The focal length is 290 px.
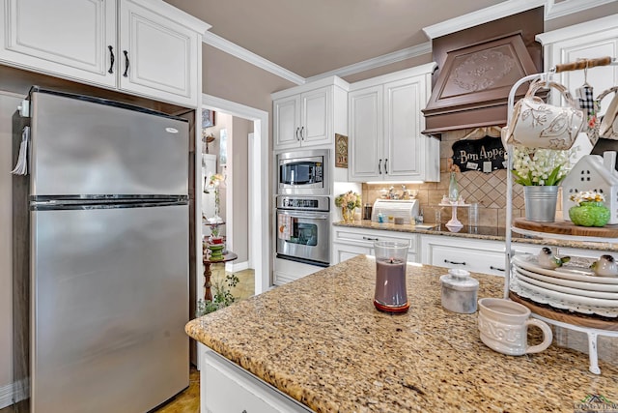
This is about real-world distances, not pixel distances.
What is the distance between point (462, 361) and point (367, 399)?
27cm

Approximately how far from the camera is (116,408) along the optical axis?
156 centimetres

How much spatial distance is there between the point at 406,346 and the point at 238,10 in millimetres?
2673

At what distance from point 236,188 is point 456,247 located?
3.49 metres

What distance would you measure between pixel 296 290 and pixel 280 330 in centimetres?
31

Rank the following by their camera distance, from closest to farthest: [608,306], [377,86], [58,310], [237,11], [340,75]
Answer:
[608,306] < [58,310] < [237,11] < [377,86] < [340,75]

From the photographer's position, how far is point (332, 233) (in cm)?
309

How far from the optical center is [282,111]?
11.4 feet

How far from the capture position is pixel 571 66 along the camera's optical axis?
0.73m

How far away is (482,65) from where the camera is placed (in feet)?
7.95

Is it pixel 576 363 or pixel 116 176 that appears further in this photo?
pixel 116 176

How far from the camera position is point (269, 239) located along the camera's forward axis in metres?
3.51

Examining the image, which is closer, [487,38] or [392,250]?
[392,250]

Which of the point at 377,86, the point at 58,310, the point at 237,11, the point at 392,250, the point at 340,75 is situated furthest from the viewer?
the point at 340,75

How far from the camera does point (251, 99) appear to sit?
3236 mm

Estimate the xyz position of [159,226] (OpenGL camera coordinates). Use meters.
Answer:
(-0.91, -0.12, -1.76)

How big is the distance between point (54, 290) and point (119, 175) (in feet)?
2.06

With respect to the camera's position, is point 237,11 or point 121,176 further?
point 237,11

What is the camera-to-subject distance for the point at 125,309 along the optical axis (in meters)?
1.60

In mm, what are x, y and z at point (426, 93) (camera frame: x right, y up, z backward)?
(1106, 1065, -2729)

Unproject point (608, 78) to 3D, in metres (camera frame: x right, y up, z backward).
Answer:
(2.02, 0.86, -1.96)

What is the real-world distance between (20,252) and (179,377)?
126cm

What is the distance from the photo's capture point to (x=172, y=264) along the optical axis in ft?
6.00
